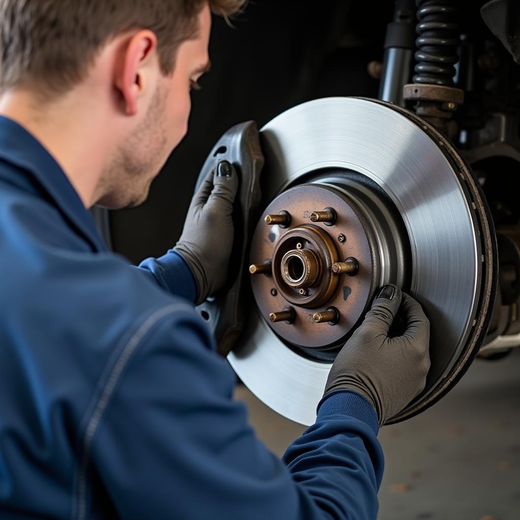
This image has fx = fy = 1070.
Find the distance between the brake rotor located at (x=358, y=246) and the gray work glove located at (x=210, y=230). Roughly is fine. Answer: Roughly 206 millimetres in a straight line.
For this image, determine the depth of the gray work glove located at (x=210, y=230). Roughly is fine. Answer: 1117 millimetres, roughly.
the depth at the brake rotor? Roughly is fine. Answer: I'd say 969 millimetres.
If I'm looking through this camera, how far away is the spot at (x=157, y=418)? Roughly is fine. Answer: I'd estimate 672 millimetres.
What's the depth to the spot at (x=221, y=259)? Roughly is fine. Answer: That's 1121 millimetres.
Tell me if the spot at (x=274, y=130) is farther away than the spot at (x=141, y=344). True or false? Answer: True
